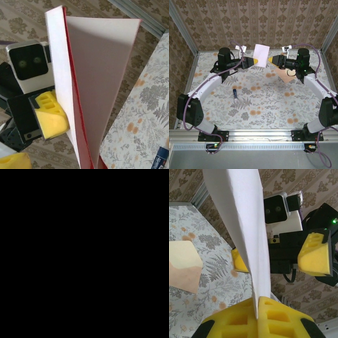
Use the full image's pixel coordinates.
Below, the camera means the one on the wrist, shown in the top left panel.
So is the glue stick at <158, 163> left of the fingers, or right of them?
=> Right
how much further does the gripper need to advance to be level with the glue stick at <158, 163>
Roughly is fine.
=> 23 cm
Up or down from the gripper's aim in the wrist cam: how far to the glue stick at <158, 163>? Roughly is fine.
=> Down: 25 cm
